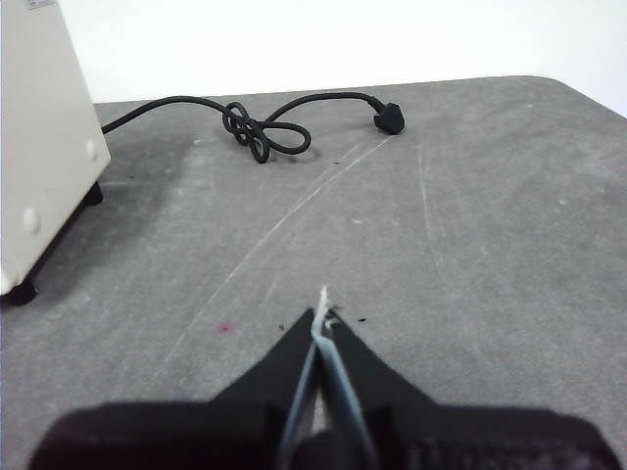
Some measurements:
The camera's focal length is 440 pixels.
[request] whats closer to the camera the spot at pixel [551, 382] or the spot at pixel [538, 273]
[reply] The closer one is the spot at pixel [551, 382].
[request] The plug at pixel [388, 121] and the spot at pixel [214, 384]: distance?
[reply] Looks like 387 mm.
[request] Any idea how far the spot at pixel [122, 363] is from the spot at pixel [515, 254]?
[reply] Looks like 280 mm.
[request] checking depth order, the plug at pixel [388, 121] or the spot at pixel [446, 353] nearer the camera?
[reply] It's the spot at pixel [446, 353].
